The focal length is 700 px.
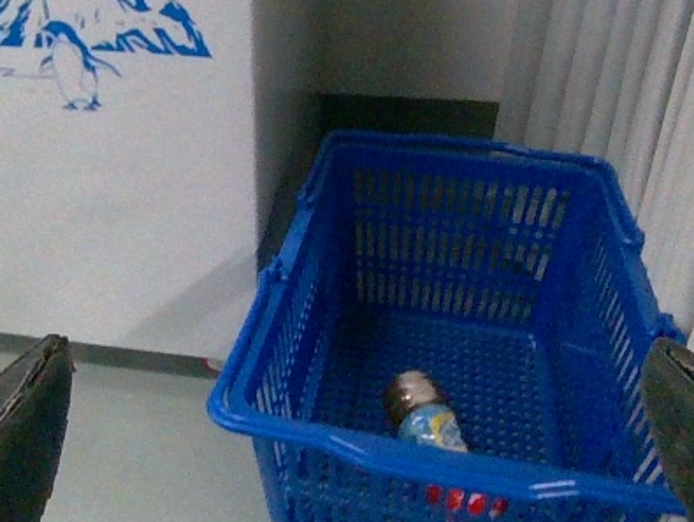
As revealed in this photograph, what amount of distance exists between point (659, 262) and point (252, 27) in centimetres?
39.7

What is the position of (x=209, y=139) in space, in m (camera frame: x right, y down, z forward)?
(-0.123, -0.109, 0.615)

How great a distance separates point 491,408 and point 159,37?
1.758ft

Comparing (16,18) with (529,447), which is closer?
(16,18)

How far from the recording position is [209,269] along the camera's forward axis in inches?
27.38

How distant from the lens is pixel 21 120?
0.609 metres

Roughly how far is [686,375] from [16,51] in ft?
1.995

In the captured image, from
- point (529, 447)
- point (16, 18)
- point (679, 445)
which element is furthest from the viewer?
point (529, 447)

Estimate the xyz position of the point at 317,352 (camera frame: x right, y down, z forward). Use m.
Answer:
(-0.034, 0.100, 0.780)

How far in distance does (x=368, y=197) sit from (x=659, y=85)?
33.7 centimetres

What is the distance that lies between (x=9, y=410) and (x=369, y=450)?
1.383 feet

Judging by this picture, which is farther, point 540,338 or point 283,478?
point 540,338

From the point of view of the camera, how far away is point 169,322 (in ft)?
2.413

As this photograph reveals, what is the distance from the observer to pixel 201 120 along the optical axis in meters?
0.605

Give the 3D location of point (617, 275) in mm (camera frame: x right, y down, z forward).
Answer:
(240, 11, 644)

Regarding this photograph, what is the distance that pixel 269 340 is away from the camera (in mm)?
583

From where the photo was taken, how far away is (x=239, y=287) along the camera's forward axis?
70.8 cm

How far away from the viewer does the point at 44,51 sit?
1.866 feet

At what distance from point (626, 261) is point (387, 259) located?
31.9cm

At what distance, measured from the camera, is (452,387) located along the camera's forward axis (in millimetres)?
833

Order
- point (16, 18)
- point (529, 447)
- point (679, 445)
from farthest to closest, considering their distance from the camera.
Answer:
point (529, 447)
point (16, 18)
point (679, 445)

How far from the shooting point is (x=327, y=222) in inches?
30.30
